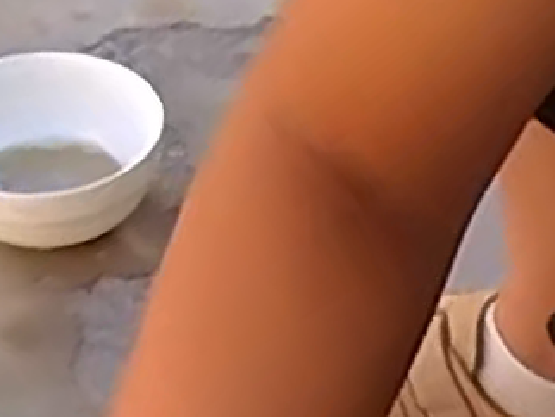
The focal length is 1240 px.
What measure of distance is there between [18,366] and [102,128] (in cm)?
17.9

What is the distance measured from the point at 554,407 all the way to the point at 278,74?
0.305 meters

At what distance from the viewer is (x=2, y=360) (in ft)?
2.242

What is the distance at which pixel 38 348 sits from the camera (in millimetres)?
694

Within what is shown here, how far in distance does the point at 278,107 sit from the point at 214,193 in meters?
0.029

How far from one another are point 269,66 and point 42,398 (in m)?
0.370

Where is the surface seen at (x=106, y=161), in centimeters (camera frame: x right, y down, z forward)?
(-10.9, -3.0, 79.2)

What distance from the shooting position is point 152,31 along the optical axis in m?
0.939

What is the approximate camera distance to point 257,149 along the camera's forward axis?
1.103 feet

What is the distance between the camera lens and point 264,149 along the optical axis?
1.103 feet

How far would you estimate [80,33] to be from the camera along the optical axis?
93.5 centimetres

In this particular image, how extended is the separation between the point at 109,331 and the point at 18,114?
0.163m

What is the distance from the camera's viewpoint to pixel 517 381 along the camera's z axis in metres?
0.582

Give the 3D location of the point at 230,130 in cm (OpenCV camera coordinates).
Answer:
(-1.3, -2.1, 34.1)

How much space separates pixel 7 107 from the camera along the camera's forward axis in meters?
0.775

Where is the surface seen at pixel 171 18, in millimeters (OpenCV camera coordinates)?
(-80, -143, 954)

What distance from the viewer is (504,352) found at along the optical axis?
0.580 m
